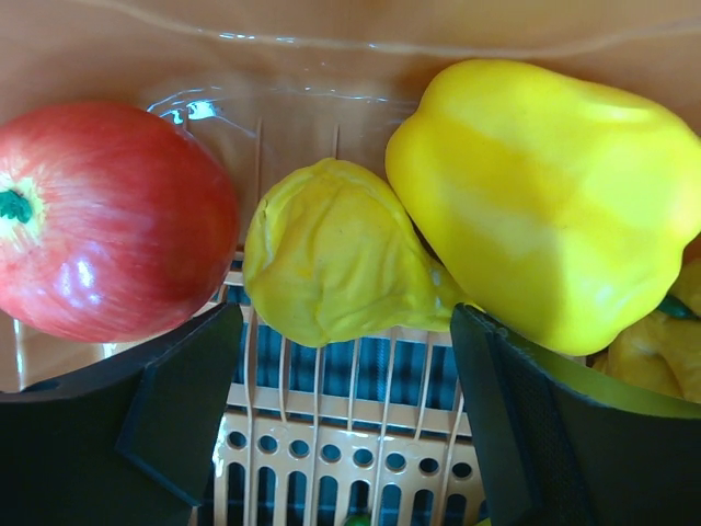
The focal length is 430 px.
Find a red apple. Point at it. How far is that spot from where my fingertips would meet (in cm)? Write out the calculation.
Where the fingertips would meet: pixel (344, 314), depth ≈ 14.9 cm
Red apple: pixel (111, 219), depth ≈ 11.9 cm
Forward = object depth − fingertip depth = 11.9 − 14.9 = -3.0 cm
Right of the fingertips ≈ -6.5 cm
Down from the fingertips ≈ -3.0 cm
Straight-line distance = √(forward² + right² + down²) = √((-3.0)² + (-6.5)² + (-3.0)²) = 7.8 cm
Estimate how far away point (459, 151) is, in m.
0.126
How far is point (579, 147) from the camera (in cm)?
11.9
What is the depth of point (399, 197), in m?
0.141
